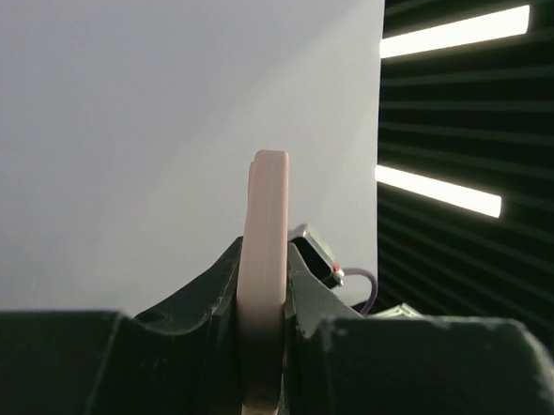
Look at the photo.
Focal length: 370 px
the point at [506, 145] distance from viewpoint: 2.05 m
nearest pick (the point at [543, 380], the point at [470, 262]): The point at [543, 380]
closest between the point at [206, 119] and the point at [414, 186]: The point at [206, 119]
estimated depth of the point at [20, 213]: 0.65 m
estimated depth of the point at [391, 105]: 2.77 m
